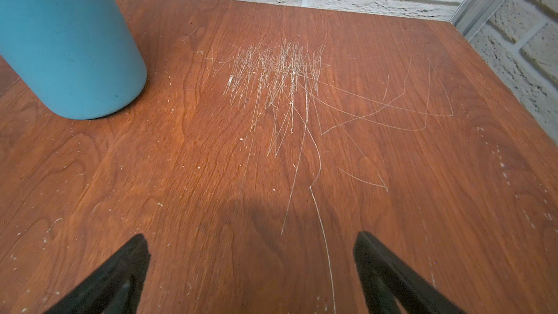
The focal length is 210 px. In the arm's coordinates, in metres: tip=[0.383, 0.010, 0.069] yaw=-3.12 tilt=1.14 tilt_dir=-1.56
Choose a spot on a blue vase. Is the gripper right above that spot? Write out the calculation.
Blue vase: at (52, 24)
Spot straight below the gripper: (253, 265)
Offset right in the picture ≈ -0.148 m
Offset up in the picture ≈ 0.129 m
Picture right, in the arm's axes = (cos(yaw), sin(yaw)) = (cos(-3.12), sin(-3.12)) = (-1.000, -0.022)
Picture up, in the arm's axes = (-sin(yaw), cos(yaw)) = (0.022, -1.000)
Move = offset right * picture right + offset up * picture up = -0.148 * (-1.000, -0.022) + 0.129 * (0.022, -1.000) = (0.151, -0.126) m
Target = tip + move = (0.383, 0.010) + (0.151, -0.126) = (0.534, -0.116) m
Length of the move = sqrt(0.151^2 + (-0.126)^2) = 0.197 m
Lined up (within 0.02 m)? 0.197 >= 0.02, so no
